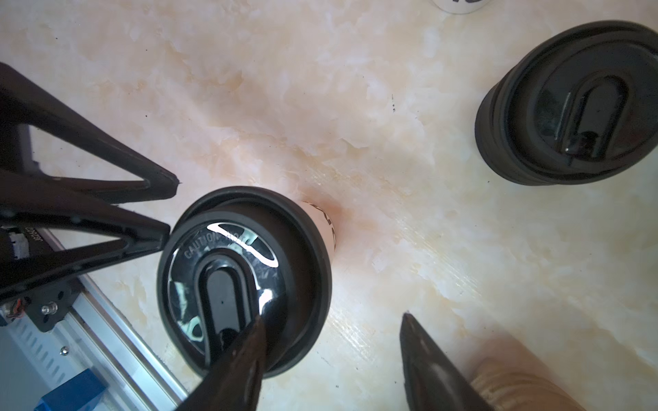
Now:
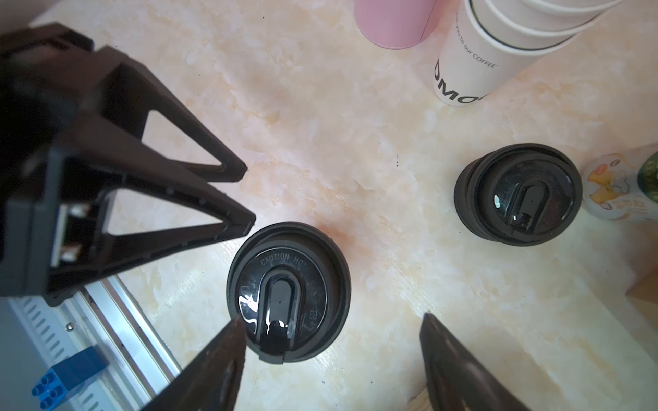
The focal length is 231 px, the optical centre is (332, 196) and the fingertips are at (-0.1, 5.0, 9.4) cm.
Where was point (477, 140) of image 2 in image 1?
[500, 52]
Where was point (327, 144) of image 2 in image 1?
[303, 100]
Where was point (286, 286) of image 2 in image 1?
[225, 277]
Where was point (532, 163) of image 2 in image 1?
[591, 52]
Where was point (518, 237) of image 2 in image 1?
[581, 169]
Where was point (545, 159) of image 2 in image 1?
[612, 38]
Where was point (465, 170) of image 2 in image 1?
[487, 96]
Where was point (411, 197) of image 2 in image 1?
[417, 147]
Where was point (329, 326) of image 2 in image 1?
[304, 327]
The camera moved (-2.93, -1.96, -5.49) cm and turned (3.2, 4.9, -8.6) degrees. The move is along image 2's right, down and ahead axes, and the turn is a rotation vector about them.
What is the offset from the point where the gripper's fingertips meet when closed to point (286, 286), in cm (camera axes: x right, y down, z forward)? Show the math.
In image 1: (225, 277)
Lens distortion: small
Corrected for the turn = (225, 277) rotated by (-3.2, -4.9, 8.6) degrees = (185, 276)
Disparity in x = 185 − 286 = -101 px
Pixels from centre = 185 − 332 = -147 px
Depth = (focal length × move right − pixels from centre × move ahead) / disparity = (231 × (-2.93) − (-147) × (-5.49)) / (-101) = (-676.83 − 807.03) / (-101) = -1483.86 / (-101) = 14.7 cm
Right of the camera ≈ -2.9 cm
Down from the camera ≈ 5.4 cm
From the fingertips = (right, down, depth) − fingertips = (-2.9, 5.4, 14.7) − (-0.1, 5.0, 9.4) = (-2.8, 0.4, 5.3) cm
Would closing now pinch that exact spot? no
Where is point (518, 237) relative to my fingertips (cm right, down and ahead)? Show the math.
In image 1: (581, 169)
Lens distortion: small
Corrected for the turn = (581, 169) rotated by (-3.2, -4.9, 8.6) degrees = (542, 217)
Disparity in x = 542 − 518 = 24 px
Pixels from centre = 542 − 332 = 210 px
Depth = (focal length × move right − pixels from centre × move ahead) / disparity = (231 × (-2.93) − 210 × (-5.49)) / 24 = (-676.83 − (-1152.9)) / 24 = 476.07 / 24 = 19.8 cm
Right of the camera ≈ 16.0 cm
Down from the camera ≈ 3.3 cm
From the fingertips = (right, down, depth) − fingertips = (16.0, 3.3, 19.8) − (-0.1, 5.0, 9.4) = (16.1, -1.7, 10.4) cm
Would closing now pinch that exact spot? no
